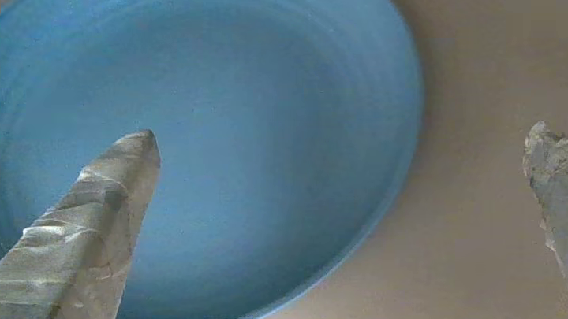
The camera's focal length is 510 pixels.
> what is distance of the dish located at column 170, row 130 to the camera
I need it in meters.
The dish located at column 170, row 130 sits 0.230 meters from the camera.
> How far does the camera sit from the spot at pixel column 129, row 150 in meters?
The photo places the spot at pixel column 129, row 150 at a depth of 0.114 meters.
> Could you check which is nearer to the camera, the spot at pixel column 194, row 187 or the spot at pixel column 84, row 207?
Of the spot at pixel column 194, row 187 and the spot at pixel column 84, row 207, the camera is closer to the spot at pixel column 84, row 207.
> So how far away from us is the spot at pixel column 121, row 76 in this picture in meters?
From the viewpoint of this photo, the spot at pixel column 121, row 76 is 0.249 meters away.
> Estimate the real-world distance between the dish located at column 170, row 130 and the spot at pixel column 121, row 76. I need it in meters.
The dish located at column 170, row 130 and the spot at pixel column 121, row 76 are 0.043 meters apart.
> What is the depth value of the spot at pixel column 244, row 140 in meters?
Measured from the camera, the spot at pixel column 244, row 140 is 0.221 meters away.
